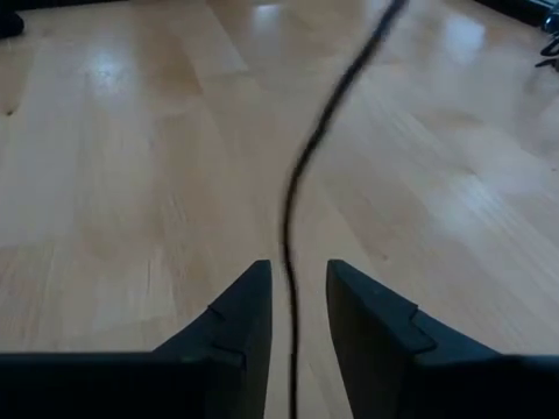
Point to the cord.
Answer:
(287, 248)

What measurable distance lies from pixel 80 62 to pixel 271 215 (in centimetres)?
24.2

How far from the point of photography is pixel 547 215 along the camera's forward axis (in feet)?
0.637

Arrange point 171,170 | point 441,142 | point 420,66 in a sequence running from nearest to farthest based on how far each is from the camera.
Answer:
point 171,170
point 441,142
point 420,66

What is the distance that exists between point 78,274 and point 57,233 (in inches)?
1.20

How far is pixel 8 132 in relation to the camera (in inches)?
9.33

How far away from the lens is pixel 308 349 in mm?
140

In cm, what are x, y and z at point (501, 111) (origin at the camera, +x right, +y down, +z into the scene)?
(15.3, -6.8, 26.7)

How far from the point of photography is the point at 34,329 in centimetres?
14.1

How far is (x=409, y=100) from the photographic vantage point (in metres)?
0.275

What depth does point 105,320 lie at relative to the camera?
14.5 cm

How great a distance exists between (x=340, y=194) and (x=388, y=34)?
0.777 feet

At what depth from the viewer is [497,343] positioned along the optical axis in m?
0.144

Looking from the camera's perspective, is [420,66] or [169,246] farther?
[420,66]

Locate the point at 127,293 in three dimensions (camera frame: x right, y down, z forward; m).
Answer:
(-0.063, 0.035, 0.154)

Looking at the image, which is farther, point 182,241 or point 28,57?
point 28,57

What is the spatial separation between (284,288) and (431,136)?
0.148m

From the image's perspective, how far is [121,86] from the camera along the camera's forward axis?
282 mm
